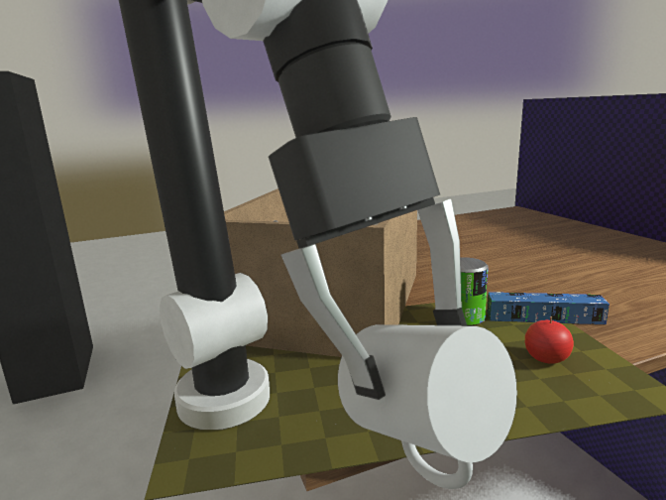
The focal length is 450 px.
Query: At what distance from the camera does the box seen at <547, 307> appear, in mm? Tell me briefly.
Result: Roughly 813mm.
Query: The mug seen at <437, 394> is less than 200mm from camera, true?
Result: No
Query: checking depth order, point <292, 30> or point <504, 279> nearer the camera? Answer in a sentence.
Result: Point <292, 30> is nearer.
